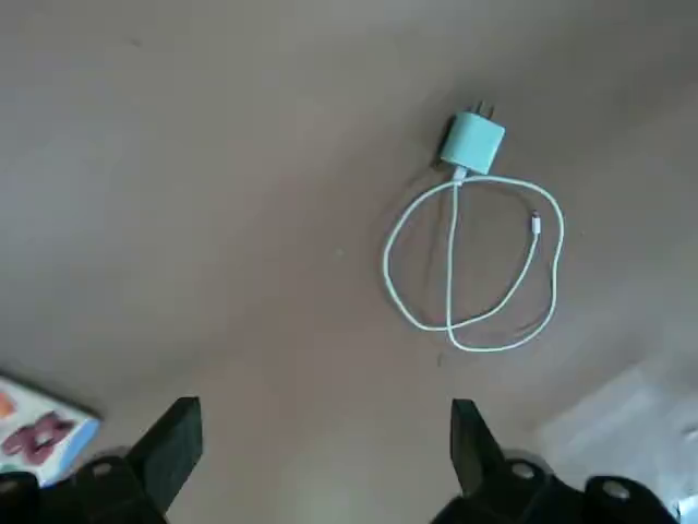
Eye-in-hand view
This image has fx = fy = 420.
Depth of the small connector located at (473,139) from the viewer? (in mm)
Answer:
360mm
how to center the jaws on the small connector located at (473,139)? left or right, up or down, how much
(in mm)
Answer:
right 109mm / up 133mm
